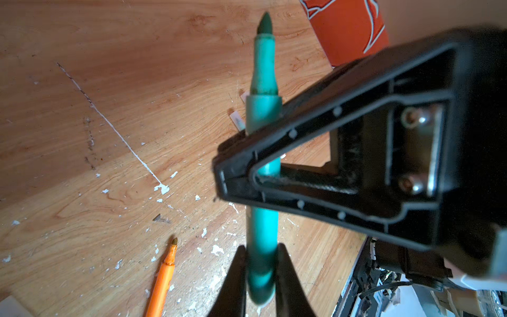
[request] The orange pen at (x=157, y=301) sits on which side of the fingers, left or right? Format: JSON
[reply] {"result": "left"}
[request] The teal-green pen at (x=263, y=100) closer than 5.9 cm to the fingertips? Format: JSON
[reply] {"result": false}
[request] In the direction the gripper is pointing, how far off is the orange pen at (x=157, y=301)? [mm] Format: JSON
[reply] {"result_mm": 45}
